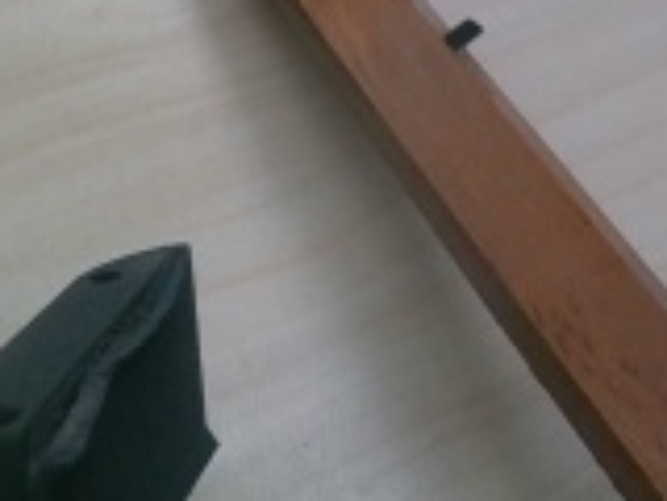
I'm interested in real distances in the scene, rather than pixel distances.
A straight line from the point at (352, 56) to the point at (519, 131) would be 3.0 centimetres long.
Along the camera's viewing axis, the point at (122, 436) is 7.1 centimetres out.
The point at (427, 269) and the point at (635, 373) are 5.6 centimetres apart.
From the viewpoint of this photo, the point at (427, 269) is 16.0 centimetres away.
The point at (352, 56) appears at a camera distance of 14.4 centimetres.
